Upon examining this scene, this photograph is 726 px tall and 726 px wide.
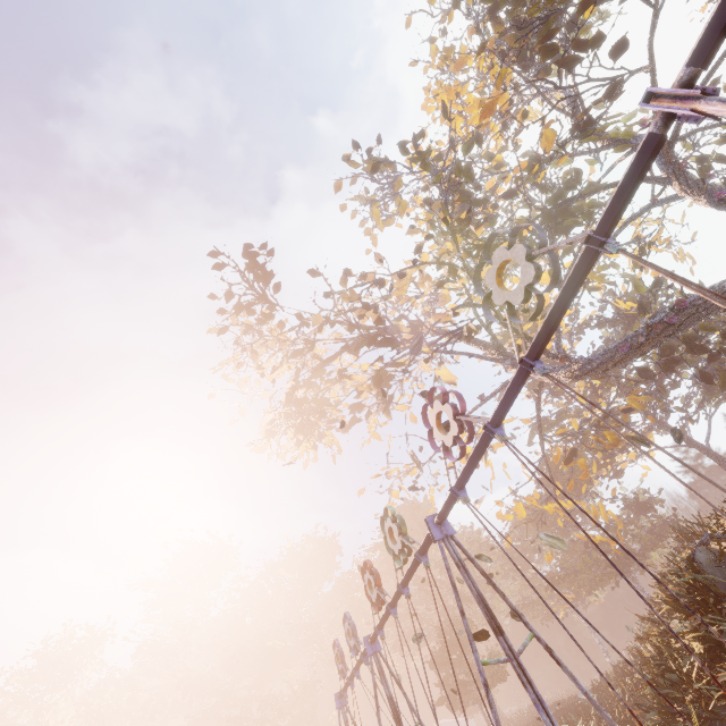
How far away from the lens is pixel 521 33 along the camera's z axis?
20172 millimetres

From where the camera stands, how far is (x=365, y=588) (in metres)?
9.70

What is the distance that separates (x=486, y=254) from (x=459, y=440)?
2.70m

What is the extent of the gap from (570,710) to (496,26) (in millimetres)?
46986

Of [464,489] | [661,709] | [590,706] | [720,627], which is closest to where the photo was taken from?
[464,489]

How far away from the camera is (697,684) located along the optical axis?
27.6ft

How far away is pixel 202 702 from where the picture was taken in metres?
49.2

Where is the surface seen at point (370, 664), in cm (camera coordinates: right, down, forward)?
(19, 779, 939)

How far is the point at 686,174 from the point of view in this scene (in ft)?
51.5

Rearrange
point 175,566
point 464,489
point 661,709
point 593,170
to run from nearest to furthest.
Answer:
1. point 464,489
2. point 661,709
3. point 593,170
4. point 175,566

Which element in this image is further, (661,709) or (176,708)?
(176,708)

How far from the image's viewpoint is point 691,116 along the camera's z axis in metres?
2.64

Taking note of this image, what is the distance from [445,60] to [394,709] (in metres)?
37.6

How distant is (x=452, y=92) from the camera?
68.7ft

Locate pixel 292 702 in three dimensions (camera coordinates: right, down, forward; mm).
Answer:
(-10028, 48055, 51344)

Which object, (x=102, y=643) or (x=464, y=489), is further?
(x=102, y=643)

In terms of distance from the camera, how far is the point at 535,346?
13.1ft

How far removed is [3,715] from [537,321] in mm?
72286

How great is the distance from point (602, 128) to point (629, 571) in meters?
42.9

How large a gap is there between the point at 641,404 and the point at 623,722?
1469 centimetres

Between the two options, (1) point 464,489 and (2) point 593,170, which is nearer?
(1) point 464,489

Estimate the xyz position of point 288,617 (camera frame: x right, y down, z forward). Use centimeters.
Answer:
(-1241, 4253, 6062)

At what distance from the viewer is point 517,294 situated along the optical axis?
13.6 feet
